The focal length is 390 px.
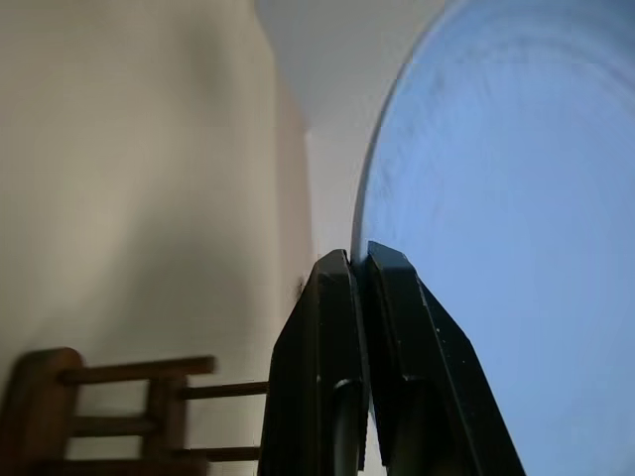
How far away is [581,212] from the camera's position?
14.4cm

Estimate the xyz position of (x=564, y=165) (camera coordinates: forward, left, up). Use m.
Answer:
(0.144, -0.093, 0.027)

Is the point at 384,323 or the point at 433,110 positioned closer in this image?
the point at 384,323

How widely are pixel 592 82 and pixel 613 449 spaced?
5.25 inches

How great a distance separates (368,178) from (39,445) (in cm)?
17.0

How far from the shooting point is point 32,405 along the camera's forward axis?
0.158 meters

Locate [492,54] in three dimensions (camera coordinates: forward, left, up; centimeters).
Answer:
(12.5, -5.8, 5.9)

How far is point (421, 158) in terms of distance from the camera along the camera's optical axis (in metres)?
0.116

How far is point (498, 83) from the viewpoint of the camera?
0.128 m

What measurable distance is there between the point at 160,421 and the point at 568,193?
0.719ft

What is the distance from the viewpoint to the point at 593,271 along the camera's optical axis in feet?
0.470

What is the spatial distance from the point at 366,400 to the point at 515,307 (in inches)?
3.48

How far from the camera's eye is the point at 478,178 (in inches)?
5.03

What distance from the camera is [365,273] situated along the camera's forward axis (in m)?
0.083

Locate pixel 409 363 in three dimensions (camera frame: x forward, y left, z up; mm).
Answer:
(62, -15, -20)

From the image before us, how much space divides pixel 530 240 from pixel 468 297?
34 millimetres

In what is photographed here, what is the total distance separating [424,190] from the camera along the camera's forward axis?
11.7 cm

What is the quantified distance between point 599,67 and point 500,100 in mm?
54

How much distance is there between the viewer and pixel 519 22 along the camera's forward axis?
128 mm

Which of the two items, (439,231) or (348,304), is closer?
(348,304)

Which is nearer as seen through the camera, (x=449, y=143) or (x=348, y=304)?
(x=348, y=304)
